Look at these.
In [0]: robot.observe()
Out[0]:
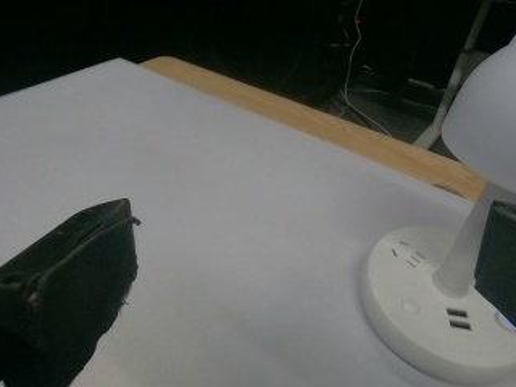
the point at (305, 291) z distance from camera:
27.1 centimeters.
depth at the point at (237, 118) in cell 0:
46.4 centimeters.
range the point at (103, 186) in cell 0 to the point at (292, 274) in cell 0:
21.0 centimeters.
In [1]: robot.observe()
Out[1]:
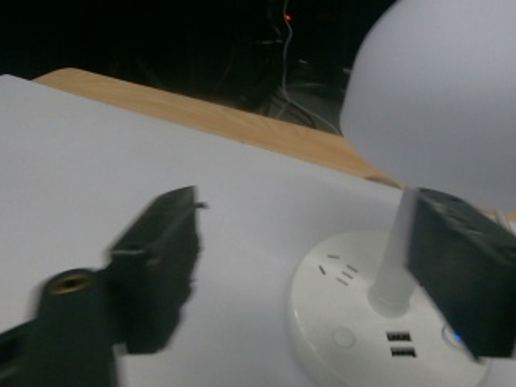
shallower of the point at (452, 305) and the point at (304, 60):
The point at (452, 305).
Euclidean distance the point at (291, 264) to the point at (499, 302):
20.2 centimeters.
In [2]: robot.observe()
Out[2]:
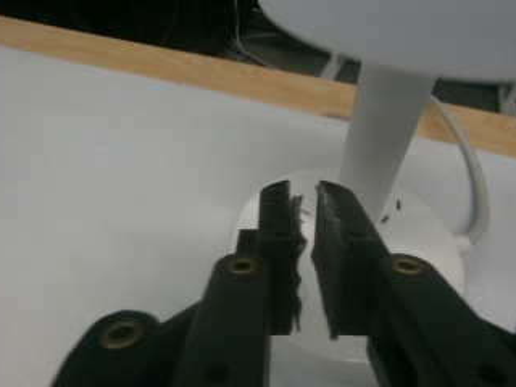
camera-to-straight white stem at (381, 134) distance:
11.5 centimeters.
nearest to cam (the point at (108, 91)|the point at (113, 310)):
The point at (113, 310).
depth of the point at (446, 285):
6.4 centimeters.
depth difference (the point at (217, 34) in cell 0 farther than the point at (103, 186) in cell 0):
113.6 centimeters.
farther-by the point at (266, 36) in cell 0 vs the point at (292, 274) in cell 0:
125.7 centimeters.
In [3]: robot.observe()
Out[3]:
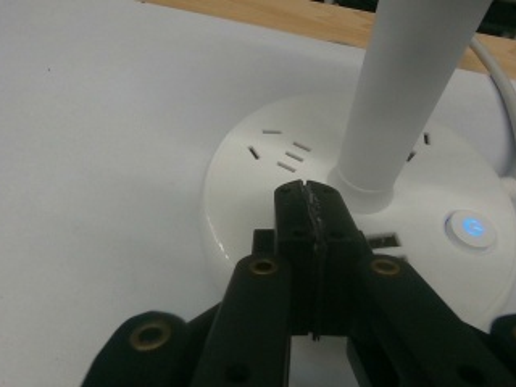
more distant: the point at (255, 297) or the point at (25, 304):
The point at (25, 304).
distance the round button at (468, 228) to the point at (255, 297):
9.2 centimeters.
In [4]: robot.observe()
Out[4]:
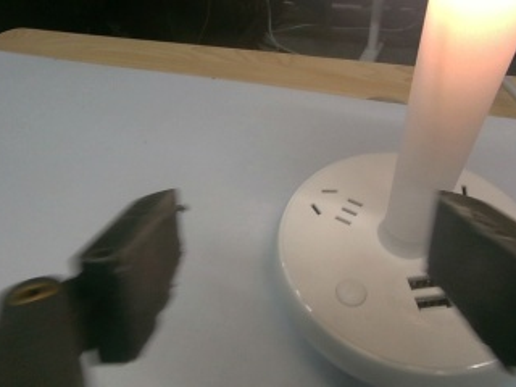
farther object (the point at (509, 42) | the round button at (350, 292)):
The round button at (350, 292).
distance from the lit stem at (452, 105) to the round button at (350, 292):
8.1 centimeters.
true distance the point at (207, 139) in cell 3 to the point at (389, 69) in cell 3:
12.5 centimeters.
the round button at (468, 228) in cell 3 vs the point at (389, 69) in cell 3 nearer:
The point at (389, 69) in cell 3.
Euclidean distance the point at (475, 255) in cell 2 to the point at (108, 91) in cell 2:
32.0 centimeters.
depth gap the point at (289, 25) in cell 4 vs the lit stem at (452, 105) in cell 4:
170.9 centimeters.
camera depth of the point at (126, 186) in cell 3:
16.5 centimeters.
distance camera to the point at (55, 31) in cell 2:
45.2 centimeters.
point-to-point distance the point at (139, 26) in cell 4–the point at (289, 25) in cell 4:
78.7 centimeters.
